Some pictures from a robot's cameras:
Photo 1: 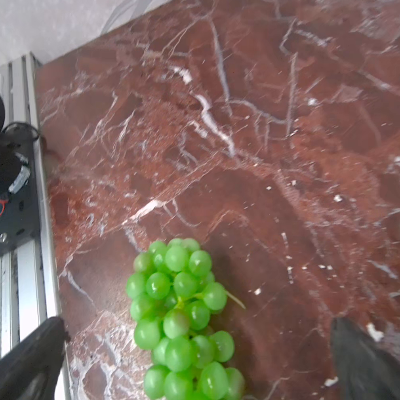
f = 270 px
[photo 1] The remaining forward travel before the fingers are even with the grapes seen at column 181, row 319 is 6.3 cm.
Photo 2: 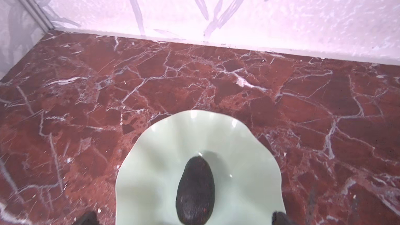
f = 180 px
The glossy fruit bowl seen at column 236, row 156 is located 20.7 cm from the end effector's fingertips.
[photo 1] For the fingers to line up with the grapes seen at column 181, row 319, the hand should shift 0.7 cm to the left.
